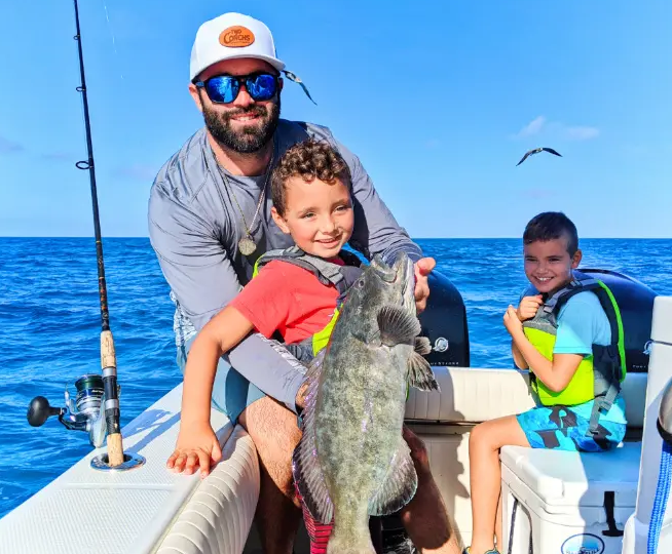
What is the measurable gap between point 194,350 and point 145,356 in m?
10.6

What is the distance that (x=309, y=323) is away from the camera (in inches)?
117

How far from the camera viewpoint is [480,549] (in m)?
3.30

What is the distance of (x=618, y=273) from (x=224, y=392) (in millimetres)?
3952

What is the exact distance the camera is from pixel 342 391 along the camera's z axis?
2106 millimetres

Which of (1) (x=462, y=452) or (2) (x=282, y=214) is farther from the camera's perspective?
(1) (x=462, y=452)

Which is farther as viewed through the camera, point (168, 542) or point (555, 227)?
point (555, 227)

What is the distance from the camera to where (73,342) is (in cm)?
1364

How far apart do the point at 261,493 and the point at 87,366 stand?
9.74 m

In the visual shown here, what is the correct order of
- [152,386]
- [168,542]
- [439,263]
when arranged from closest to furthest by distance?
[168,542] → [152,386] → [439,263]

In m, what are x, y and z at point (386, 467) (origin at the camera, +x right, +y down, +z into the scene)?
(0.17, 0.66, 2.12)

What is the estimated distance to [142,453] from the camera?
8.97 feet

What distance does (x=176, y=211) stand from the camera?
11.2ft

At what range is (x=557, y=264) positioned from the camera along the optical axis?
3.62m

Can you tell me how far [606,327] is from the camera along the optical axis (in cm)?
332

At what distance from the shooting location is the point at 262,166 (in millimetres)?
3625

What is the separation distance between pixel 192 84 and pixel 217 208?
2.34 feet

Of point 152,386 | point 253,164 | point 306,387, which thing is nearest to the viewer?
point 306,387

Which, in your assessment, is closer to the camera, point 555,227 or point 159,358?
point 555,227

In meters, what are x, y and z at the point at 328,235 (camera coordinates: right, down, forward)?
(-0.04, -0.19, 2.91)

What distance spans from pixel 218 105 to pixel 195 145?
1.39 feet

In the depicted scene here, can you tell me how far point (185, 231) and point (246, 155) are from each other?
0.56 m

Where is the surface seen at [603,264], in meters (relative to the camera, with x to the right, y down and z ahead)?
(12.77, -0.61, 29.55)
